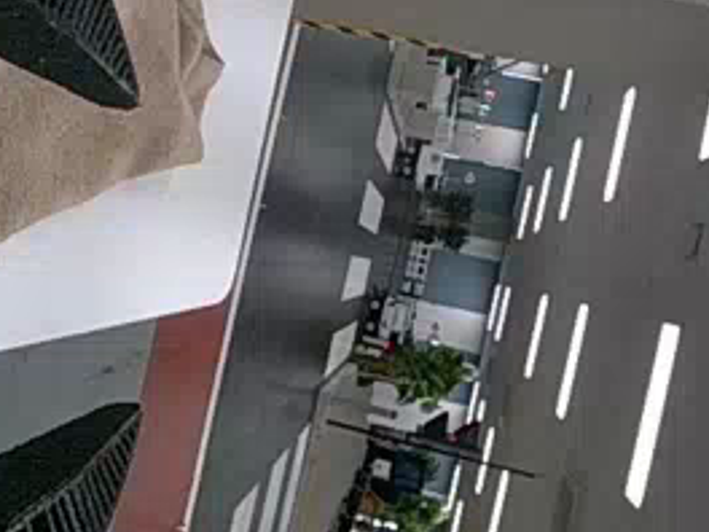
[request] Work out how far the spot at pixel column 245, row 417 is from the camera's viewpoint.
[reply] 409.9 cm
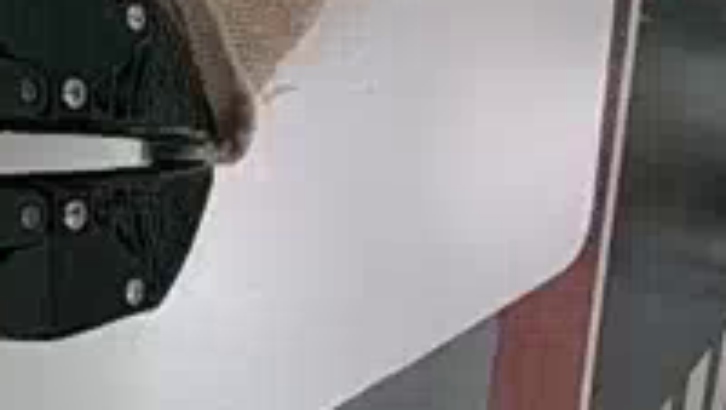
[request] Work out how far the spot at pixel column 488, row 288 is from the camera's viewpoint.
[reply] 44.8 cm
